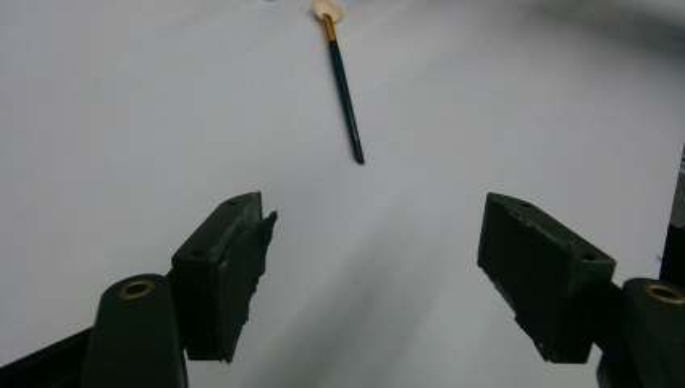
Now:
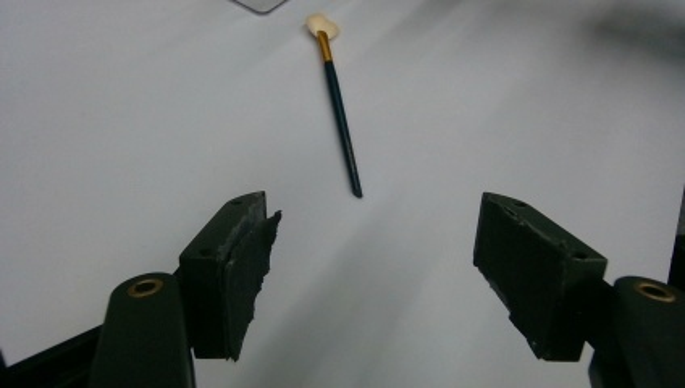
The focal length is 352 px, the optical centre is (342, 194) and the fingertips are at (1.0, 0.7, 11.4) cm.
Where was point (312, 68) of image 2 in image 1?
[317, 49]
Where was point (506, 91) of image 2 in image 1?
[509, 80]
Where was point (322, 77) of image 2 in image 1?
[327, 56]
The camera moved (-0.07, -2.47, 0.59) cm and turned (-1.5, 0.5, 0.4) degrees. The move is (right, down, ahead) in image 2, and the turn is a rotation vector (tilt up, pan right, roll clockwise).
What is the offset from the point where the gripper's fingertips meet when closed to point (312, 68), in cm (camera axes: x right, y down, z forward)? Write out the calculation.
In image 1: (317, 49)
Lens distortion: small
Without the rotation = (317, 49) rotated by (1.5, -0.5, -0.4) degrees = (313, 38)
Disparity in y = 38 - 68 = -30 px
Pixels from centre = 38 - 194 = -156 px
Depth = (focal length × move down - pixels from centre × move ahead) / disparity = (352 × (-2.47) - (-156) × 0.59) / (-30) = (-869.44 - (-92.04)) / (-30) = -777.4 / (-30) = 25.9 cm
Right of the camera = (x - centre x) × depth / focal length = (312 - 342) × 25.9 / 352 = -2.2 cm
Down from the camera = (y - centre y) × depth / focal length = (68 - 194) × 25.9 / 352 = -9.3 cm
From the fingertips = (right, down, depth) - fingertips = (-2.2, -9.3, 25.9) - (1.0, 0.7, 11.4) = (-3.2, -10.0, 14.5) cm
Between the fingers? no
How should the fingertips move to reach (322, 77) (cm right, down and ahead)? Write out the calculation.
In image 1: (327, 56)
Lens distortion: small
Without the rotation = (327, 56) rotated by (1.5, -0.5, -0.4) degrees = (323, 45)
Disparity in y = 45 - 77 = -32 px
Pixels from centre = 45 - 194 = -149 px
Depth = (focal length × move down - pixels from centre × move ahead) / disparity = (352 × (-2.47) - (-149) × 0.59) / (-32) = (-869.44 - (-87.91)) / (-32) = -781.53 / (-32) = 24.4 cm
Right of the camera = (x - centre x) × depth / focal length = (322 - 342) × 24.4 / 352 = -1.4 cm
Down from the camera = (y - centre y) × depth / focal length = (77 - 194) × 24.4 / 352 = -8.1 cm
From the fingertips = (right, down, depth) - fingertips = (-1.4, -8.1, 24.4) - (1.0, 0.7, 11.4) = (-2.4, -8.8, 13.0) cm
Between the fingers? no
